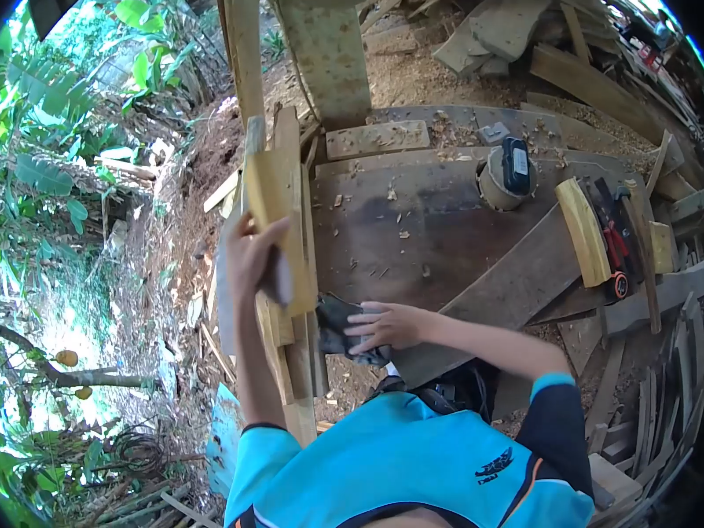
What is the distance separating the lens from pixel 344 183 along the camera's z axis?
532mm

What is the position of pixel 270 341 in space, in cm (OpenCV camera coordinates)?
(-14.1, 13.3, 44.1)

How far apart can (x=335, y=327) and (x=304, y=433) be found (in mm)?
221

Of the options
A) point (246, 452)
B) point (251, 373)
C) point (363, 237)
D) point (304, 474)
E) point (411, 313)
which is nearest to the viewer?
point (304, 474)

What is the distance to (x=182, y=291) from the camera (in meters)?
2.830

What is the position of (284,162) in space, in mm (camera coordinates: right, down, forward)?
(-134, -204, 507)

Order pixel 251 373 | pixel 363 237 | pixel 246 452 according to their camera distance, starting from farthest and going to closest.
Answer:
1. pixel 363 237
2. pixel 251 373
3. pixel 246 452

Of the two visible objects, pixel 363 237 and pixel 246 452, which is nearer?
pixel 246 452

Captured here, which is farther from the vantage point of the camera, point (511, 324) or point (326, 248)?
point (326, 248)

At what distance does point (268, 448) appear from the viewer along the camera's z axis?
25.7 cm

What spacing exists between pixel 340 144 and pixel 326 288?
36.4 cm

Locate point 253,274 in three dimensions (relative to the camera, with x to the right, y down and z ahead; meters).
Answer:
(-0.117, 0.012, 0.307)

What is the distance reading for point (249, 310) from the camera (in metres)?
0.314

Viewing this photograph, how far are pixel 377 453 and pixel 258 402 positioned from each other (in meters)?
0.170

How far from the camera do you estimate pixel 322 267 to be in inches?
20.46

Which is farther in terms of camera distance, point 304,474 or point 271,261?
point 271,261

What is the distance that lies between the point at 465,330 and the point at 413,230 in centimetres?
21.4

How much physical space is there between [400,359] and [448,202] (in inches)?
11.96

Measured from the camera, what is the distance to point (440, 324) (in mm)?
385

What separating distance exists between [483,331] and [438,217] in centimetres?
23.4

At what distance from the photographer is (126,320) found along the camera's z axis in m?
5.149

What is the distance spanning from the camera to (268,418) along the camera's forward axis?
320mm

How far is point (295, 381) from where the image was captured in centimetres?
45.6
